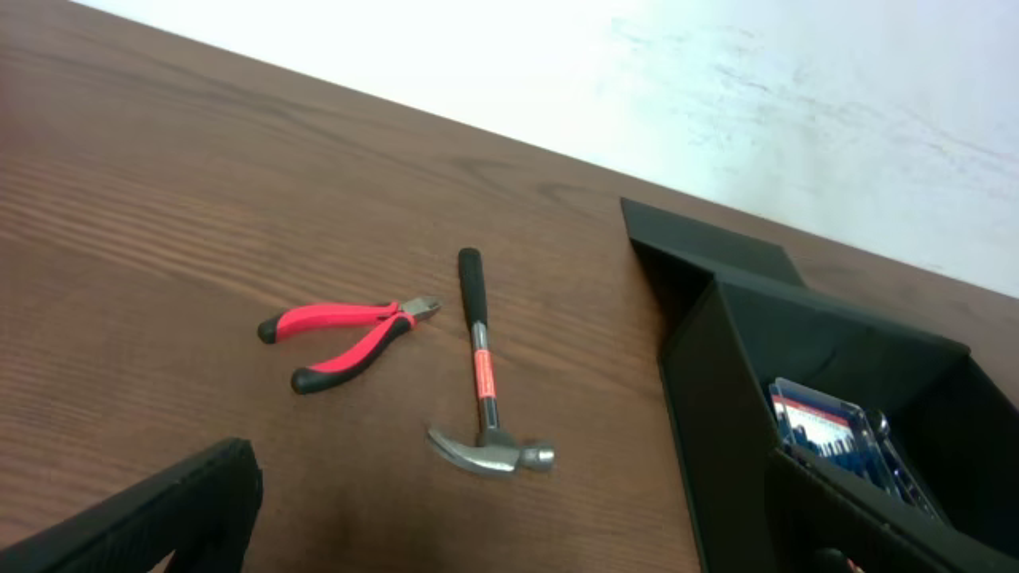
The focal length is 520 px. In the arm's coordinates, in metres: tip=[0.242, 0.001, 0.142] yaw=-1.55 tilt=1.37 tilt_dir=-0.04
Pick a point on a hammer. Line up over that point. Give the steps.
Hammer: at (483, 373)
Where the gripper would land: below the picture
Error right in the picture: about 0.026 m
Error up in the picture: about 0.152 m
Picture right, in the arm's axes = (cos(yaw), sin(yaw)) = (cos(-1.55), sin(-1.55)) = (0.021, -1.000)
Picture up, in the arm's axes = (-sin(yaw), cos(yaw)) = (1.000, 0.021)
Move = error right * picture right + error up * picture up = 0.026 * (0.021, -1.000) + 0.152 * (1.000, 0.021) = (0.153, -0.023) m
Goal = tip + move = (0.242, 0.001) + (0.153, -0.023) = (0.395, -0.022) m
Length of the move = sqrt(0.153^2 + (-0.023)^2) = 0.155 m
Lined up before the move (within 0.02 m)? 0.155 >= 0.02, so no
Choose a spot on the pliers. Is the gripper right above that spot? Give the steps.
Pliers: at (371, 344)
Where the gripper would land: below the picture
Error right in the picture: about -0.040 m
Error up in the picture: about 0.157 m
Picture right, in the arm's axes = (cos(yaw), sin(yaw)) = (cos(-1.55), sin(-1.55)) = (0.021, -1.000)
Picture up, in the arm's axes = (-sin(yaw), cos(yaw)) = (1.000, 0.021)
Move = error right * picture right + error up * picture up = -0.040 * (0.021, -1.000) + 0.157 * (1.000, 0.021) = (0.156, 0.043) m
Goal = tip + move = (0.242, 0.001) + (0.156, 0.043) = (0.398, 0.044) m
Length of the move = sqrt(0.156^2 + 0.043^2) = 0.162 m
Lined up (within 0.02 m)? 0.162 >= 0.02, so no
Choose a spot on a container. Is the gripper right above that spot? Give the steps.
Container: at (718, 366)
Where the gripper would land: below the picture
Error right in the picture: about 0.154 m
Error up in the picture: about 0.152 m
Picture right, in the arm's axes = (cos(yaw), sin(yaw)) = (cos(-1.55), sin(-1.55)) = (0.021, -1.000)
Picture up, in the arm's axes = (-sin(yaw), cos(yaw)) = (1.000, 0.021)
Move = error right * picture right + error up * picture up = 0.154 * (0.021, -1.000) + 0.152 * (1.000, 0.021) = (0.155, -0.151) m
Goal = tip + move = (0.242, 0.001) + (0.155, -0.151) = (0.397, -0.150) m
Length of the move = sqrt(0.155^2 + (-0.151)^2) = 0.216 m
Lined up (within 0.02 m)? 0.216 >= 0.02, so no
